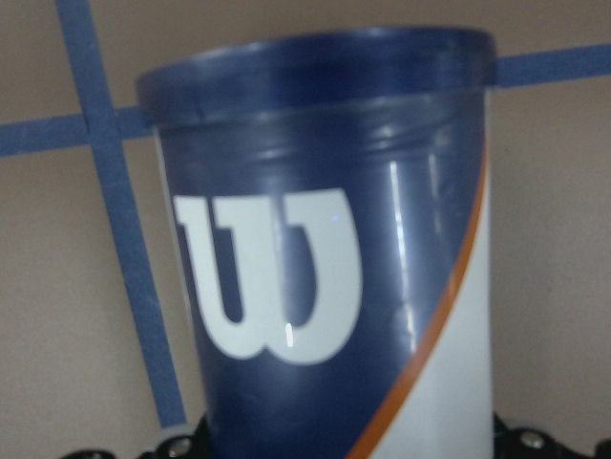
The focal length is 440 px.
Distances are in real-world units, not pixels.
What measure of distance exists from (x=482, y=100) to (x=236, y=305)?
0.244 feet

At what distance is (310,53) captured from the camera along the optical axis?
0.081m

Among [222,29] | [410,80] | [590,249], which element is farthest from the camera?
[590,249]

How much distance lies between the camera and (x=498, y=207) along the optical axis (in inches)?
6.17

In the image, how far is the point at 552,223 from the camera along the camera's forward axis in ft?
0.522

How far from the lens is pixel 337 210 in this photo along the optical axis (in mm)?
86

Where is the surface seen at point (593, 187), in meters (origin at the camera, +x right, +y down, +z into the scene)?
(0.102, -0.015, 0.157)

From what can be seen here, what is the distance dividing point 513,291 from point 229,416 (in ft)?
0.377

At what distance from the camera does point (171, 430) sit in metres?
0.169

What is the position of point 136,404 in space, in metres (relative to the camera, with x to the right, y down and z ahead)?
(-0.065, 0.066, 0.168)

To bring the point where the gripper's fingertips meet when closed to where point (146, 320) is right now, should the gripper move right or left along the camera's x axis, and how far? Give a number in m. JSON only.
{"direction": "left", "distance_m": 0.070}

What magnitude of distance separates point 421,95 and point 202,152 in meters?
0.045

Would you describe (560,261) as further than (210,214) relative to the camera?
Yes

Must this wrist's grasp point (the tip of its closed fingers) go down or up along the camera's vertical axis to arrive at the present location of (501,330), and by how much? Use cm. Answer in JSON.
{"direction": "up", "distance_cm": 2.0}

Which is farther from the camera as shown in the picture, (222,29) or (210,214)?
(222,29)

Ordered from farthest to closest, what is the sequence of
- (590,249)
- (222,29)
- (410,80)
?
(590,249), (222,29), (410,80)

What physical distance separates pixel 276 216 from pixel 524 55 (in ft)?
0.368

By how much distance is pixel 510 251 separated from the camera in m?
0.161

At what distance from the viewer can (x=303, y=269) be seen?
8.8 centimetres

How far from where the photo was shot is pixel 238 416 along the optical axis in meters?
0.100

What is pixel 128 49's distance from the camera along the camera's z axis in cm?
14.0

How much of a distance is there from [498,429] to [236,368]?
7.0 cm

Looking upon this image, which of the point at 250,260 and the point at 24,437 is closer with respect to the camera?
the point at 250,260

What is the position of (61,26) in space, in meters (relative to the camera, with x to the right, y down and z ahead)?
(-0.076, -0.064, 0.137)

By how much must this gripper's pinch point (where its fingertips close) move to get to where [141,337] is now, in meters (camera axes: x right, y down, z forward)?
(-0.073, -0.019, 0.002)

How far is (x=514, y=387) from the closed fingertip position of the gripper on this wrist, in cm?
7.1
